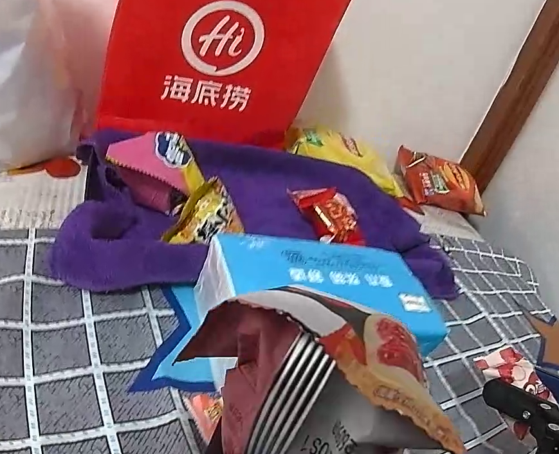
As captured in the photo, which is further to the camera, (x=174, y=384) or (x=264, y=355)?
(x=174, y=384)

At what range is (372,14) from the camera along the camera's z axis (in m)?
0.539

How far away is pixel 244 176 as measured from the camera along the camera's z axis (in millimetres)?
457

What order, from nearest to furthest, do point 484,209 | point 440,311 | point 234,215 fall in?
point 234,215, point 440,311, point 484,209

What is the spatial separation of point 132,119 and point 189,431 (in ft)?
1.094

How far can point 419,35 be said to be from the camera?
0.580m

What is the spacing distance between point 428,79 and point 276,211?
1.413 feet

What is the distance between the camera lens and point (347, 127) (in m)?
0.642

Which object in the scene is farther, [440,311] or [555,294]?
[555,294]

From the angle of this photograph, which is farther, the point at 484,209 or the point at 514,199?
the point at 484,209

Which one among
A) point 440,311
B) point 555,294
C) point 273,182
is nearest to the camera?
point 440,311

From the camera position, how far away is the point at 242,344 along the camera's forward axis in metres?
0.092

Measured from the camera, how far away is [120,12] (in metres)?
0.327

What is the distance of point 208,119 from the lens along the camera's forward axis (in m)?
0.431

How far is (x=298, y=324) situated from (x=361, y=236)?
340 mm

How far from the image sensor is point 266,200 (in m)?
0.429

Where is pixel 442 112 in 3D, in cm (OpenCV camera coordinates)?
(29.8, -23.3, 68.9)

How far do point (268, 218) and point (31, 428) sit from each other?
28.9 cm

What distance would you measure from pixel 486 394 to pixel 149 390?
20.9cm

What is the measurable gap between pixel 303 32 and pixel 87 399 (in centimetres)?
39.4

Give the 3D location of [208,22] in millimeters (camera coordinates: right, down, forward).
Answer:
(-73, -215, 365)

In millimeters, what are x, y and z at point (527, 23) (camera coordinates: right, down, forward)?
(471, -451, 610)

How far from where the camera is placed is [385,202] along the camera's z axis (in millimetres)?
469
